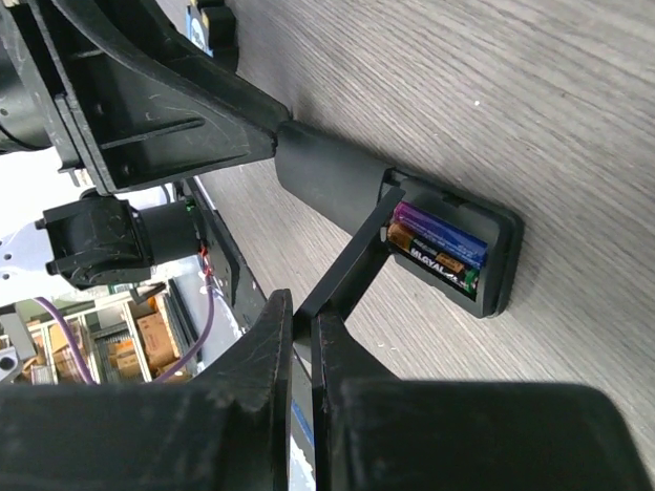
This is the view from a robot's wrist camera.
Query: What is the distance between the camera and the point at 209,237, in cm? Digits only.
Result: 47.2
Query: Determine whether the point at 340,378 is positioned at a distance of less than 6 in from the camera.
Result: Yep.
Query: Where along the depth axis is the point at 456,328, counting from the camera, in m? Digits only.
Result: 0.175
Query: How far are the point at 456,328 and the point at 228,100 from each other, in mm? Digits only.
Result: 161
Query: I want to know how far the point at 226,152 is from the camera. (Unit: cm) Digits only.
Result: 21.7
